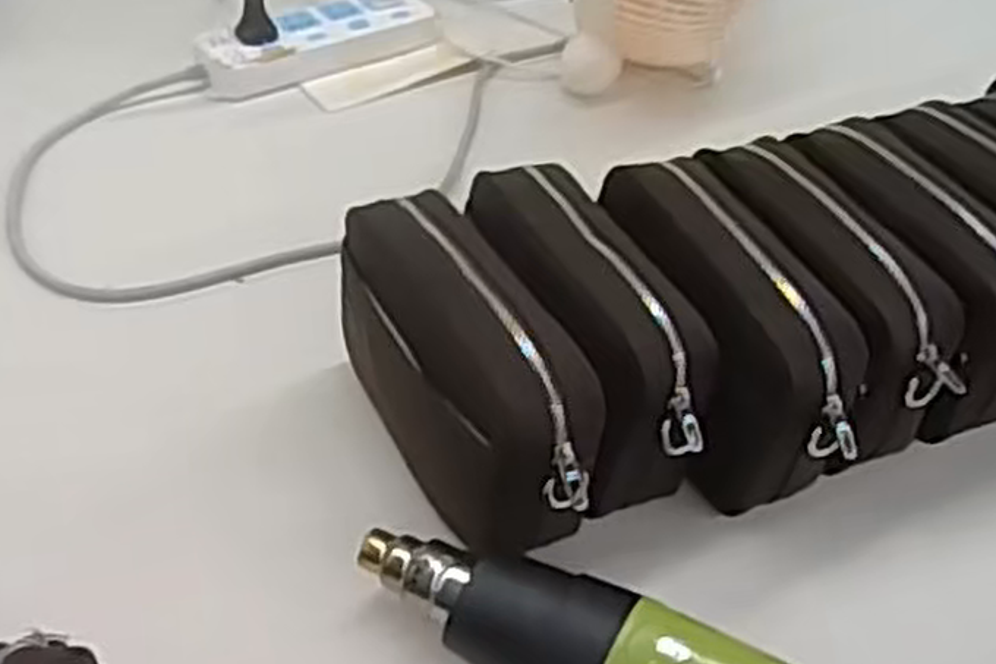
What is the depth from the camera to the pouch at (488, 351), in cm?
58.6
